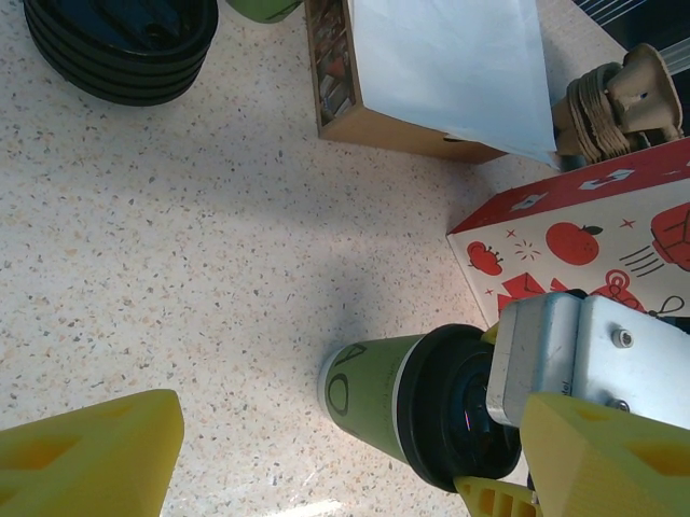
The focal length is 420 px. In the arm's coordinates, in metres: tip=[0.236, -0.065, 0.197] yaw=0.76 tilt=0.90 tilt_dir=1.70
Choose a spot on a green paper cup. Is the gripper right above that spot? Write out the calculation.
Green paper cup: pixel (372, 396)
Spot straight below the gripper: (157, 369)
Offset right in the picture ~ 0.097 m
Offset up in the picture ~ -0.013 m
Picture right, in the arm's axes = (cos(yaw), sin(yaw)) = (cos(0.76), sin(0.76)) = (0.725, 0.689)
Picture up, in the arm's axes = (-sin(yaw), cos(yaw)) = (-0.689, 0.725)
Move = offset right * picture right + offset up * picture up = 0.097 * (0.725, 0.689) + (-0.013) * (-0.689, 0.725) = (0.079, 0.057) m
New position = tip + move = (0.236, -0.065) + (0.079, 0.057) = (0.315, -0.008) m
Distance to move = sqrt(0.079**2 + 0.057**2) = 0.097 m
Lined up (within 0.02 m)? 0.097 >= 0.02, so no
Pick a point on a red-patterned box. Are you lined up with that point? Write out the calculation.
Red-patterned box: pixel (604, 249)
Spot straight below the gripper: (157, 369)
Offset right in the picture ~ 0.274 m
Offset up in the picture ~ 0.086 m
Picture right, in the arm's axes = (cos(yaw), sin(yaw)) = (cos(0.76), sin(0.76)) = (0.725, 0.689)
Picture up, in the arm's axes = (-sin(yaw), cos(yaw)) = (-0.689, 0.725)
Move = offset right * picture right + offset up * picture up = 0.274 * (0.725, 0.689) + 0.086 * (-0.689, 0.725) = (0.139, 0.251) m
New position = tip + move = (0.236, -0.065) + (0.139, 0.251) = (0.375, 0.186) m
Distance to move = sqrt(0.139**2 + 0.251**2) = 0.287 m
Lined up (within 0.02 m)? 0.287 >= 0.02, so no
